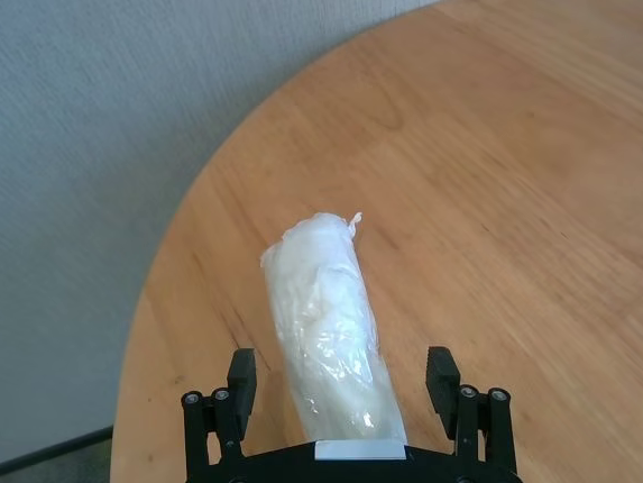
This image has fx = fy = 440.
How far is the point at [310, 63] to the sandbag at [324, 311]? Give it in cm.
roughly 24.4cm
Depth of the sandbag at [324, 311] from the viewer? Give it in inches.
roughly 7.3in
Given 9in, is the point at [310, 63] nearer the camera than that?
no
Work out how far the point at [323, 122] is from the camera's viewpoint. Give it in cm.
roughly 31.5cm
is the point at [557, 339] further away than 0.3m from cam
no
